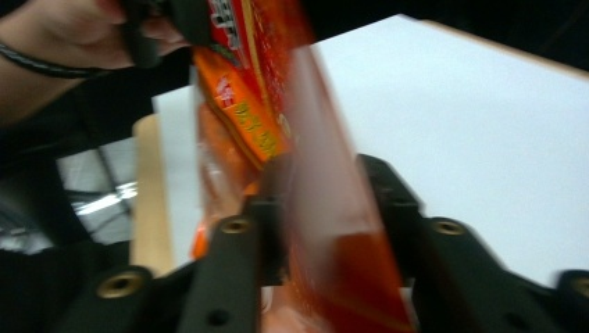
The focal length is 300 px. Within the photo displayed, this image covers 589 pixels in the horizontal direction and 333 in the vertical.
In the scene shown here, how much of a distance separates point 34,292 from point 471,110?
20.27 inches

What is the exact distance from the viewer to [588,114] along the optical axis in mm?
314

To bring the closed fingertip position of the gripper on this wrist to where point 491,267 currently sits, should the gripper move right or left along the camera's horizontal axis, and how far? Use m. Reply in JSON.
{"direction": "right", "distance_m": 0.029}

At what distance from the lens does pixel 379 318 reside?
75 millimetres

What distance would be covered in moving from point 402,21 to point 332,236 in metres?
0.614

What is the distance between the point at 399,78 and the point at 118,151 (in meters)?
1.555

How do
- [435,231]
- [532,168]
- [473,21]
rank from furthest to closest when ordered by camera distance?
[473,21], [532,168], [435,231]

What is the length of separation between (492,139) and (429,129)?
6.1cm

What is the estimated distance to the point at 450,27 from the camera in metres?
1.393

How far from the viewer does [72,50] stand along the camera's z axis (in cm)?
23.7

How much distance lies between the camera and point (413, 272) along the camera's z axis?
7.4cm

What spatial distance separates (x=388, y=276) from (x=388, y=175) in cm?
3.0

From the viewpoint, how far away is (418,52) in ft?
1.572

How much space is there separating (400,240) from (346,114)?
32.7 cm

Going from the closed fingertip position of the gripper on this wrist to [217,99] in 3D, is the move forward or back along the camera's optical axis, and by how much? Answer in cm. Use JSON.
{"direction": "forward", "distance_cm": 3.5}

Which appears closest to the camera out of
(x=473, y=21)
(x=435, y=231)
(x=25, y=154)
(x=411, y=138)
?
(x=435, y=231)

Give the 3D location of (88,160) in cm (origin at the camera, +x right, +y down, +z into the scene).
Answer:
(-104.8, -2.9, 152.8)

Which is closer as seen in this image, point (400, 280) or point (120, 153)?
point (400, 280)

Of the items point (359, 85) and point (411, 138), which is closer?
point (411, 138)

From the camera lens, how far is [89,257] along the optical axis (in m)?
0.363

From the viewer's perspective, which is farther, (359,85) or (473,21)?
(473,21)

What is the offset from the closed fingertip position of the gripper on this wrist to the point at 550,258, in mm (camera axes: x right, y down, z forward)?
(176, 60, 104)

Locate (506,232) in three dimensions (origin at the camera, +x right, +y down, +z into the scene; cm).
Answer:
(16.7, 5.2, 23.6)

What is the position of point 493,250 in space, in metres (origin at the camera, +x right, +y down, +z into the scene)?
(0.152, 0.064, 0.228)

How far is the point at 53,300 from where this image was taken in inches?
12.11

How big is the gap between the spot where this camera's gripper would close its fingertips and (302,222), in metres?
0.026

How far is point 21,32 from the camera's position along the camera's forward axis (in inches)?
9.06
